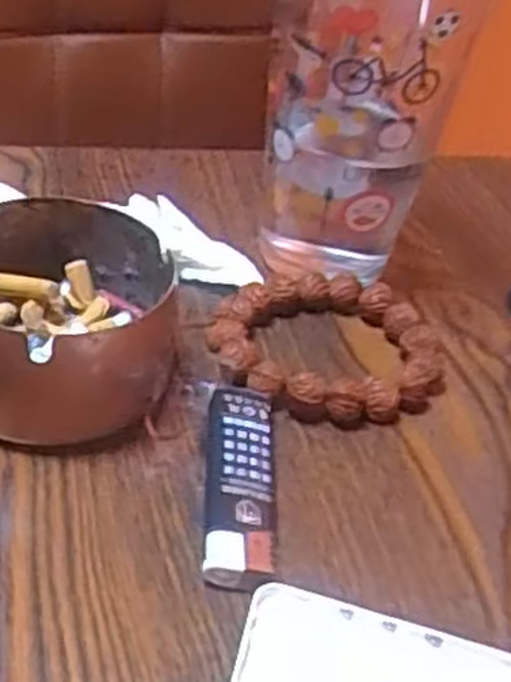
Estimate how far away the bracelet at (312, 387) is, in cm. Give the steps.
Opposite edges: (206, 347), (442, 347)
Physical span ≈ 9.2 cm
Apparent span = 442 - 206 = 236 px
Focal length ≈ 940 px
Distance = focal length · physical span / apparent span = 940 · 9.2 / 236 = 36.6 cm
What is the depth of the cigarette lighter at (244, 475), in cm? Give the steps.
Opposite edges: (240, 388), (238, 590)
Physical span ≈ 6.6 cm
Apparent span = √((240 - 238)² + (590 - 388)²) = 202 px
Distance = focal length · physical span / apparent span = 940 · 6.6 / 202 = 30.7 cm
